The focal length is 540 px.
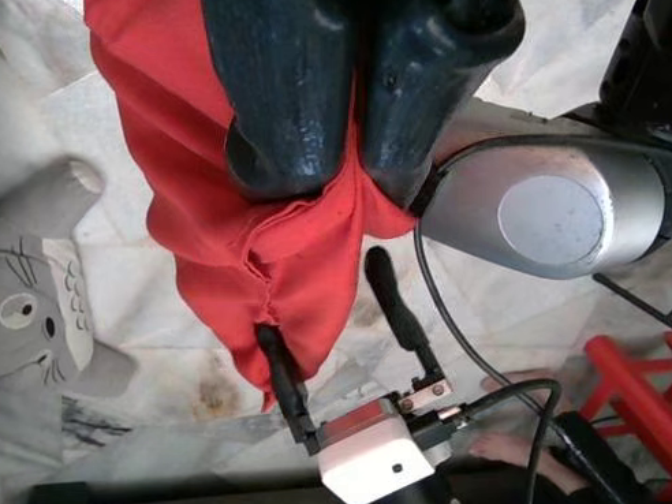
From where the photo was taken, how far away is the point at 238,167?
74 millimetres

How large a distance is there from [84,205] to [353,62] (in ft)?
2.947

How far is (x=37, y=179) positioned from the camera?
83.9 centimetres

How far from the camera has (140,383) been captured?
1205 millimetres

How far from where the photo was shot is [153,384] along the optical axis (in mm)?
1220

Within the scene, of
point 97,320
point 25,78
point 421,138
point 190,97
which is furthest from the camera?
point 97,320

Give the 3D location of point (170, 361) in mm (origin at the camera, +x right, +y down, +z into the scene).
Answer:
(-368, 243, 1191)

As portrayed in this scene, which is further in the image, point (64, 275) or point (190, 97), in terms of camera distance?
point (64, 275)

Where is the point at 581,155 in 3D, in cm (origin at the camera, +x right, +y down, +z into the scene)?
(12.3, -4.9, 27.6)

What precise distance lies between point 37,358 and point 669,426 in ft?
4.450

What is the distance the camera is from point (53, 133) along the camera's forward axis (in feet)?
2.697

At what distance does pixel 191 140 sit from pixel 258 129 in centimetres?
5.5

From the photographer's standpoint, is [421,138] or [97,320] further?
[97,320]

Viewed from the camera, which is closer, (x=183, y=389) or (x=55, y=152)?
(x=55, y=152)

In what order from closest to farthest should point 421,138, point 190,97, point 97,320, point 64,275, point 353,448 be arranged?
point 421,138, point 190,97, point 353,448, point 64,275, point 97,320

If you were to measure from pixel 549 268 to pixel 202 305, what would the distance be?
0.211m

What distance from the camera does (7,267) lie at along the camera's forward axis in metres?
0.819

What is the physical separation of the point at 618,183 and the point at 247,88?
26.2 centimetres

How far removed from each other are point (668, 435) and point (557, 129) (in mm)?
1282

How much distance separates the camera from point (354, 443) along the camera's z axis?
0.807 feet

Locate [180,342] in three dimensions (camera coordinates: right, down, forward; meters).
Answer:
(-0.336, 0.196, 1.166)

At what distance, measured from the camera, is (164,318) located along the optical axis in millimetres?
1110

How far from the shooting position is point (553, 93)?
1.043 m
